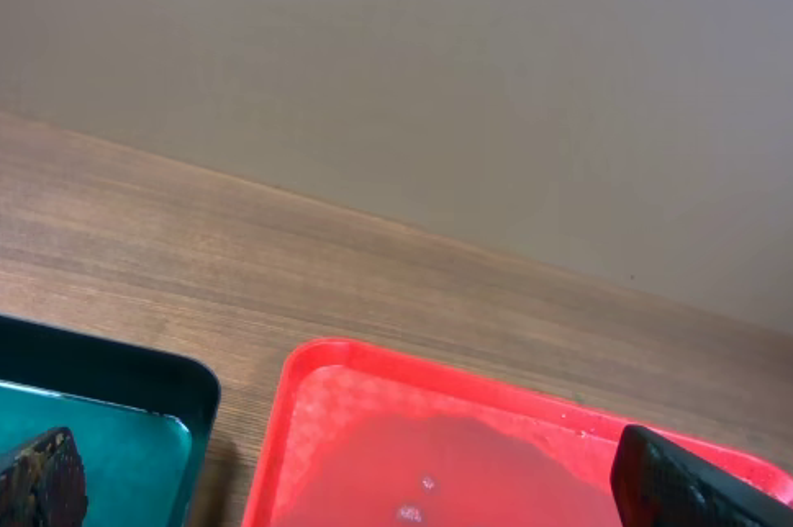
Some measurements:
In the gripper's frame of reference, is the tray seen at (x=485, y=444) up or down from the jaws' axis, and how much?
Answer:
The gripper should go 19.0cm down.
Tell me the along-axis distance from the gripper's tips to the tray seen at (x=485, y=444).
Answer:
About 19.7cm, forward only.
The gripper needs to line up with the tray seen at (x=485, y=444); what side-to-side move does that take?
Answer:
About 9.1cm right, I think.
